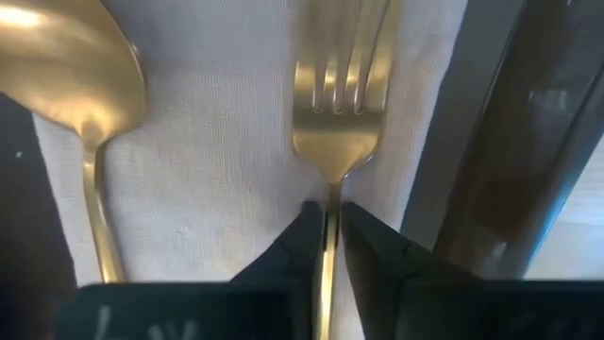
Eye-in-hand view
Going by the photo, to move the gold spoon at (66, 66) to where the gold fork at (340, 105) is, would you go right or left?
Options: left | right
right
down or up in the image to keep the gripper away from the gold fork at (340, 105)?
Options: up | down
down
